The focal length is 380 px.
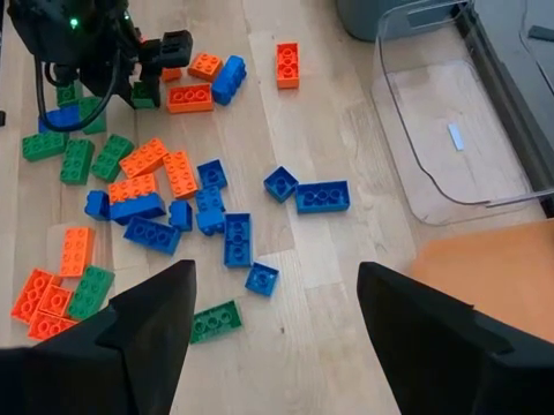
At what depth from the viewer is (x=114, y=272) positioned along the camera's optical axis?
46.5 centimetres

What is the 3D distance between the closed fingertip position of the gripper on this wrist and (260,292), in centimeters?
33.6

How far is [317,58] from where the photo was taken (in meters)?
0.56

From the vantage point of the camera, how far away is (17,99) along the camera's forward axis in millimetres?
565

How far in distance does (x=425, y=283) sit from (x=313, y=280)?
0.419 feet

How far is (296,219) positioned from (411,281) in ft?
1.27

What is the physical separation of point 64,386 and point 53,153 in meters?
0.57

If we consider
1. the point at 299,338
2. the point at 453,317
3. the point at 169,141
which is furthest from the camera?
the point at 169,141

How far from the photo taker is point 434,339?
0.244 feet

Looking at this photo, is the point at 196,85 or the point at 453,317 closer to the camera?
the point at 453,317

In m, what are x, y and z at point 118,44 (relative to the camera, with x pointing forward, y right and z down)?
(0.421, -0.184, -0.189)

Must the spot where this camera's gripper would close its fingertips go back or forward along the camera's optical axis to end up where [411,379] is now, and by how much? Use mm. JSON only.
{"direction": "back", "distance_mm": 27}

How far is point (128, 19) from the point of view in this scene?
431mm

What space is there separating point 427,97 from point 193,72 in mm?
335

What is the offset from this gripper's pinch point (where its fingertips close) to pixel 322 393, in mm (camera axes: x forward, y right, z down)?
(302, 47, 184)

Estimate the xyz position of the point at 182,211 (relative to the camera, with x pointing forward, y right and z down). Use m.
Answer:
(0.457, -0.117, 0.005)

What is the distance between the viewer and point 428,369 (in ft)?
0.25

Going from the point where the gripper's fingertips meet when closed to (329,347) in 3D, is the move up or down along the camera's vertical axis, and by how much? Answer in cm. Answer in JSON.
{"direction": "down", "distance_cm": 13.9}

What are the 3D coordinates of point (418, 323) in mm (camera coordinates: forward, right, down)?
(80, 29, 24)

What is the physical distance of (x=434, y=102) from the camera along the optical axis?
0.53 m

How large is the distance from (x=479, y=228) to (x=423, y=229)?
0.215 ft

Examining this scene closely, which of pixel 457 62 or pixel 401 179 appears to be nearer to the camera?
pixel 401 179

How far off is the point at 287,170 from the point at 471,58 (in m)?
0.31

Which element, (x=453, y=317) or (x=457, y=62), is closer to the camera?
(x=453, y=317)

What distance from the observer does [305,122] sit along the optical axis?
1.731 feet

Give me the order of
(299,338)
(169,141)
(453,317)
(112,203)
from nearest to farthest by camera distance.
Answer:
1. (453,317)
2. (299,338)
3. (112,203)
4. (169,141)

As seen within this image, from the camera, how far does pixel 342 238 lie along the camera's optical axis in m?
0.47
